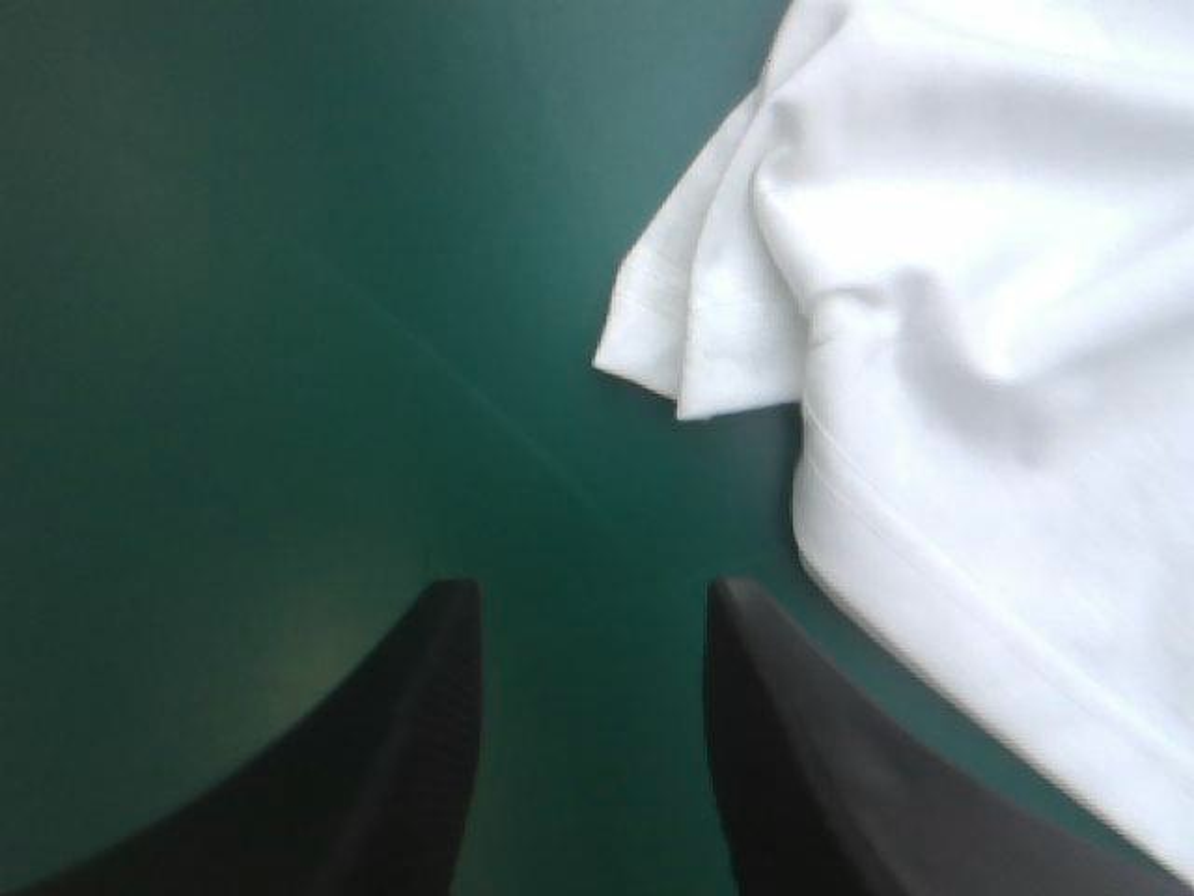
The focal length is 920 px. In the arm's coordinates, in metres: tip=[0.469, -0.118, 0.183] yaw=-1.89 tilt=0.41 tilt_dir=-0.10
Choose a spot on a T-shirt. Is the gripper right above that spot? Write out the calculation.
T-shirt: pixel (972, 279)
Where the gripper would land: (636, 551)
Offset right in the picture ≈ 0.076 m
Offset up in the picture ≈ 0.059 m
Picture right, in the arm's axes = (cos(yaw), sin(yaw)) = (cos(-1.89), sin(-1.89)) = (-0.314, -0.949)
Picture up, in the arm's axes = (-sin(yaw), cos(yaw)) = (0.949, -0.314)
Move = offset right * picture right + offset up * picture up = 0.076 * (-0.314, -0.949) + 0.059 * (0.949, -0.314) = (0.032, -0.091) m
Target = tip + move = (0.469, -0.118) + (0.032, -0.091) = (0.501, -0.209) m
Distance to move = sqrt(0.032^2 + (-0.091)^2) = 0.096 m
Lined up (within 0.02 m)? 0.096 >= 0.02, so no
